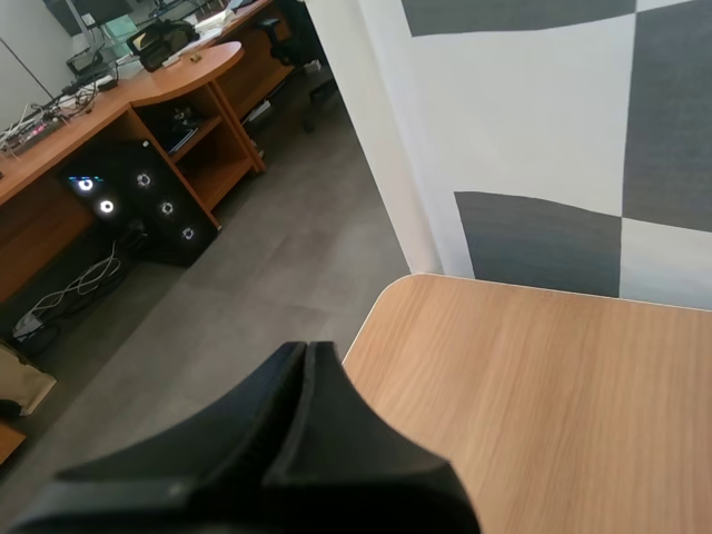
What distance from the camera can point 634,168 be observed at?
309 mm

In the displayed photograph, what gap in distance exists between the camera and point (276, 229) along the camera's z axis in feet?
7.056

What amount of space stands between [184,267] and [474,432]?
213.7cm

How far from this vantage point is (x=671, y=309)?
36.9 cm

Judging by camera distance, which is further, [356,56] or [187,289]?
[187,289]

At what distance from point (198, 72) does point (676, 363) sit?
2.095m

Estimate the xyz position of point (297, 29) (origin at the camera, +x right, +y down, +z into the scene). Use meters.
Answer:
(-0.360, -1.281, 2.330)

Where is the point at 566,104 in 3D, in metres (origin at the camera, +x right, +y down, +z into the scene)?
(0.141, -0.112, 0.299)

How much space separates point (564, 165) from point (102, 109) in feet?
7.503

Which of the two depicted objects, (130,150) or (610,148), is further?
(130,150)

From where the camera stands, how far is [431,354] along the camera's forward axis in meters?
0.423

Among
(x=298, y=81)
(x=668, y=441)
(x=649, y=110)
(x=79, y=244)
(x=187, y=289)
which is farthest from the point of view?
(x=298, y=81)

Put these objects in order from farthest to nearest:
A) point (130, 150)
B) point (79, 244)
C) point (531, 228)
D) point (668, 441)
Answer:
point (79, 244)
point (130, 150)
point (531, 228)
point (668, 441)

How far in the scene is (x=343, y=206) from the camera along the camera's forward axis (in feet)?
6.772

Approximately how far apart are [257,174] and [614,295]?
254.2 cm

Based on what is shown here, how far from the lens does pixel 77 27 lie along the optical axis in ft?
8.927

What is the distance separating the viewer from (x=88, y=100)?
221.5 centimetres

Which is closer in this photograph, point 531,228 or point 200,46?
point 531,228

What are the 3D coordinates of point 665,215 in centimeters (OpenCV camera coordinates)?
(22.8, -3.8, 32.4)

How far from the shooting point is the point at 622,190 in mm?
326

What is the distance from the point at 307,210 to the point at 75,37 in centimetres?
211.6

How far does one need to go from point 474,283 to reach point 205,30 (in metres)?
2.775

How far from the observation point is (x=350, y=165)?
2329 mm
